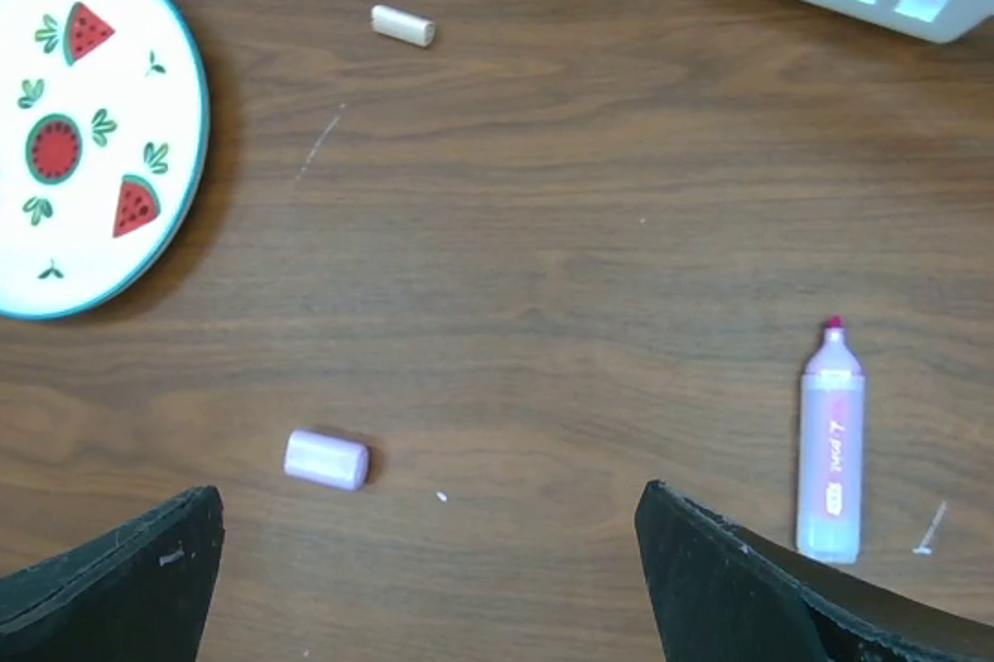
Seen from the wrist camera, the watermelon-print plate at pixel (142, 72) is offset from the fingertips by 16cm left.
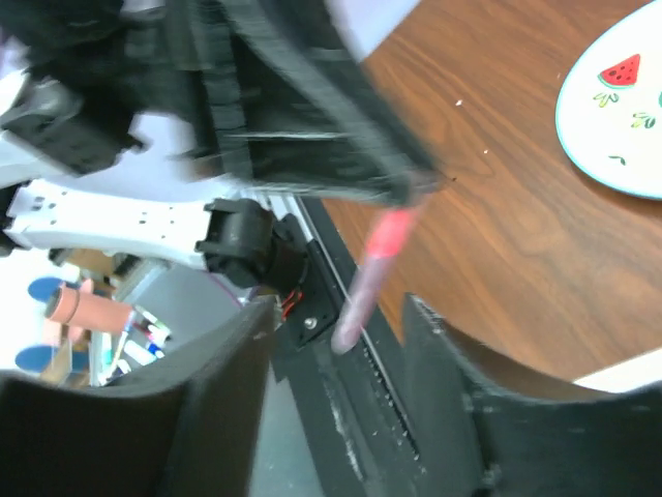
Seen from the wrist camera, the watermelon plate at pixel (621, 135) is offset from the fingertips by 25cm right.
